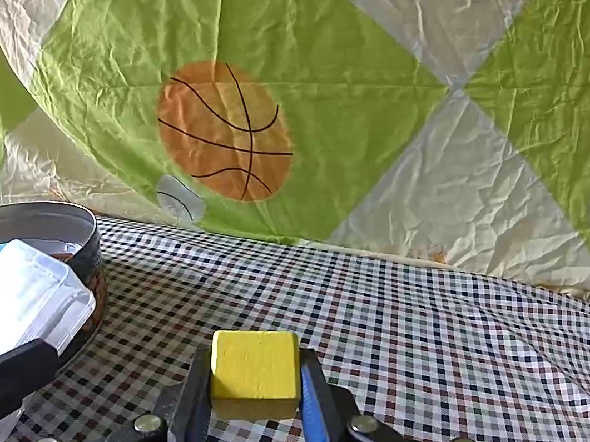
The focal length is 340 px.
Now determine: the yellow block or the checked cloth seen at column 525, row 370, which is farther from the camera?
the checked cloth
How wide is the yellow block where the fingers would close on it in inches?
1.1 in
